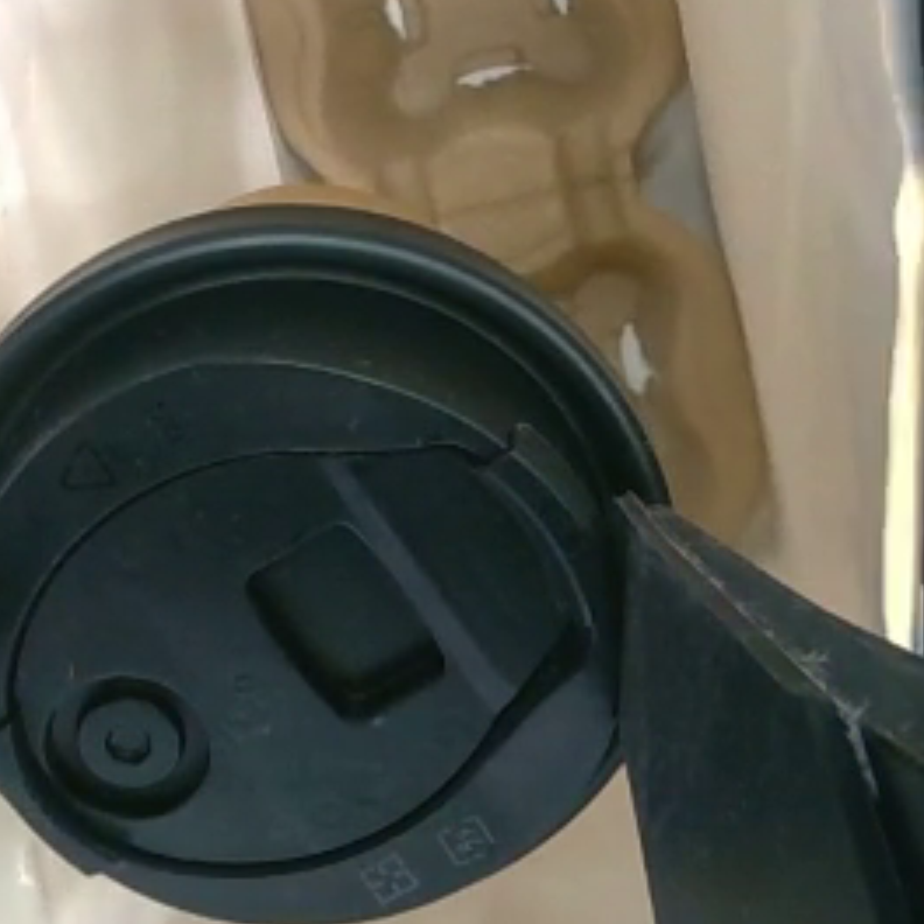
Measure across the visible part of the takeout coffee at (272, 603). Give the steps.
Real span ≈ 8.1 cm
Edges: (217, 914), (342, 210)
Span in the image = √((342 - 217)² + (914 - 210)²) = 715 px
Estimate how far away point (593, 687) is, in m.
0.14
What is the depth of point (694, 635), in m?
0.11
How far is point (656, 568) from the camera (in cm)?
12.1
